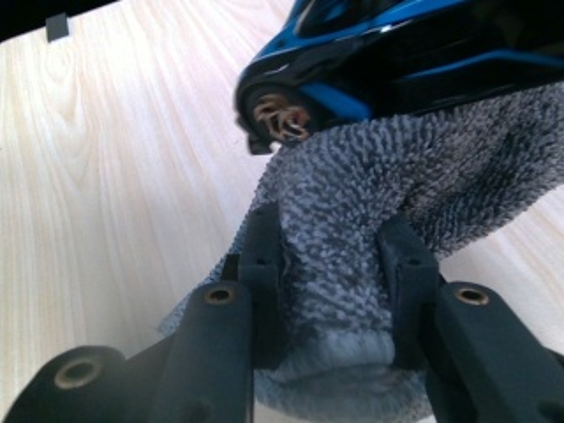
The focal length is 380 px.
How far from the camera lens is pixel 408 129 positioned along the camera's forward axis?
0.084m

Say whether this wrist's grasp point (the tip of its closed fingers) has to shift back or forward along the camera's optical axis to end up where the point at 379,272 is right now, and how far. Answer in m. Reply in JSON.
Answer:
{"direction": "back", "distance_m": 0.028}

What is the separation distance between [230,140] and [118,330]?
0.432 feet

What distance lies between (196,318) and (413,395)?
2.06 inches

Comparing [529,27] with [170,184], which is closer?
[529,27]

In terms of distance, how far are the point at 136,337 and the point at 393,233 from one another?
148 mm

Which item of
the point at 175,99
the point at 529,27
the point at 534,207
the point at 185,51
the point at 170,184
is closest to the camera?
the point at 529,27

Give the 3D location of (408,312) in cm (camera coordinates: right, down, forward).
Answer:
(2.5, 2.0, 7.6)

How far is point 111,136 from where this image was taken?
10.77 inches

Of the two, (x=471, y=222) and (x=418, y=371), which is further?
(x=471, y=222)

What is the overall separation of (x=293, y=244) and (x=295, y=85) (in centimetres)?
4.2

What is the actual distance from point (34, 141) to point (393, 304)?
0.980 feet

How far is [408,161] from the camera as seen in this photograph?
0.288 feet

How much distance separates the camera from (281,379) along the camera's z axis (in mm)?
82

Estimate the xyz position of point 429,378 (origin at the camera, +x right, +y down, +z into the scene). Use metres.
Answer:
(0.029, 0.032, 0.074)

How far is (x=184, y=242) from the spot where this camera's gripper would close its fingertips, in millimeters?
120

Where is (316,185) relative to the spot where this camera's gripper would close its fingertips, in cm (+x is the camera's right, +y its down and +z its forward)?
(-0.3, -1.2, -2.4)

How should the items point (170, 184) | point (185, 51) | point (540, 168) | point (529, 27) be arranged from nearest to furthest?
point (529, 27), point (540, 168), point (170, 184), point (185, 51)

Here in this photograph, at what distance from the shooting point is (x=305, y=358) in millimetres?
76

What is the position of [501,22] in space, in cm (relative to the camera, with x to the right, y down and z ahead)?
(4.2, -3.7, 7.2)

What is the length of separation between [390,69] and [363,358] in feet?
0.213

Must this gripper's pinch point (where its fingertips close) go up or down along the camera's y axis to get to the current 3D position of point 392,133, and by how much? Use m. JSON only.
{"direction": "up", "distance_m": 0.024}

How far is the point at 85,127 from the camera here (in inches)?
11.20

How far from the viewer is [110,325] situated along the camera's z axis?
19.1cm

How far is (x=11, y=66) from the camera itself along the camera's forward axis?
0.354 metres

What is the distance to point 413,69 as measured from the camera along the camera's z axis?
89 millimetres

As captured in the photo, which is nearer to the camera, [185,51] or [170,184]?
[170,184]
